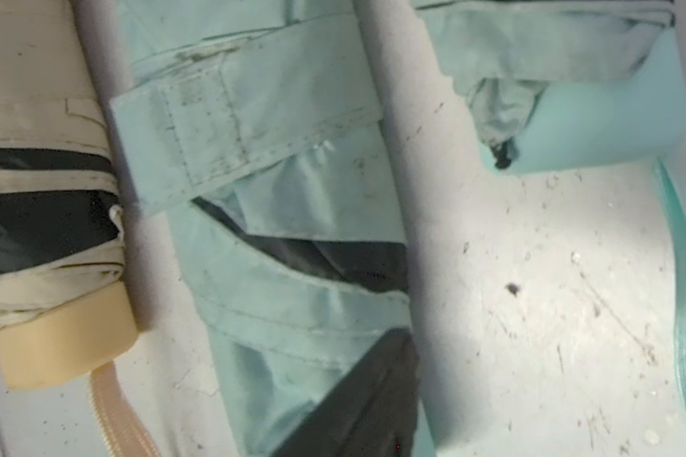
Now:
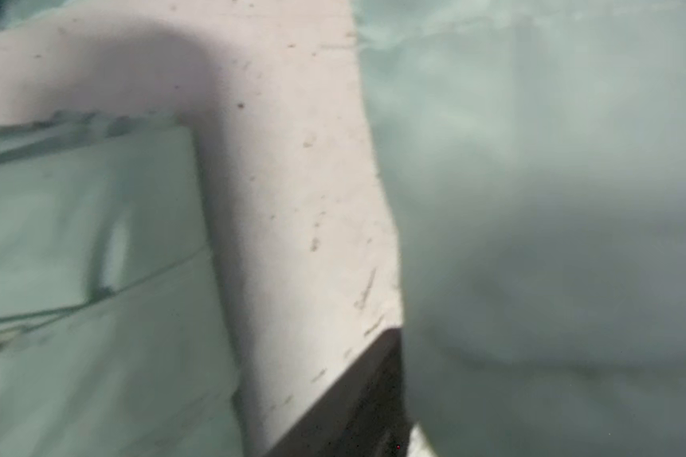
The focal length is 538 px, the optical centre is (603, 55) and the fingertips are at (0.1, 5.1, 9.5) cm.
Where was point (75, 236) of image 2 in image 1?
out of view
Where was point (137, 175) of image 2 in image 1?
out of view
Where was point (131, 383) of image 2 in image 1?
[316, 82]
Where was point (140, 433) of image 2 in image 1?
[324, 116]
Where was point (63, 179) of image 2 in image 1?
out of view
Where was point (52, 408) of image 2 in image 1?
[270, 90]
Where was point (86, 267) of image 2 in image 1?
[282, 2]
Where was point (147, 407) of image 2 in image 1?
[327, 101]
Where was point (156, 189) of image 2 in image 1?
out of view
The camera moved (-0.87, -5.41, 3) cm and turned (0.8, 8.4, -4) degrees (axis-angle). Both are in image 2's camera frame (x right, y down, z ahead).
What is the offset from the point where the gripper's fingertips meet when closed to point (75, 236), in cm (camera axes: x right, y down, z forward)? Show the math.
Match in image 1: out of view, so can't triangulate
Depth by eye: about 9.8 cm
Right of the camera: about -9.7 cm
Down from the camera: about 3.1 cm
From the fingertips = (right, down, depth) - fingertips = (-9.7, 3.1, 9.8) - (0.1, 5.1, 9.5) = (-9.8, -2.0, 0.3) cm
Between the fingers? no
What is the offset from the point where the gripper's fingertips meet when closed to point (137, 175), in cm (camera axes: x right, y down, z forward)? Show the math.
Match in image 1: out of view, so can't triangulate
Depth by eye: about 10.5 cm
Right of the camera = (x - centre x) * depth / focal length = (137 - 603) * 10.5 / 538 = -9.1 cm
Down from the camera = (y - centre y) * depth / focal length = (175 - 55) * 10.5 / 538 = 2.3 cm
From the fingertips = (right, down, depth) - fingertips = (-9.1, 2.3, 10.5) - (0.1, 5.1, 9.5) = (-9.2, -2.8, 1.0) cm
Between the fingers? no
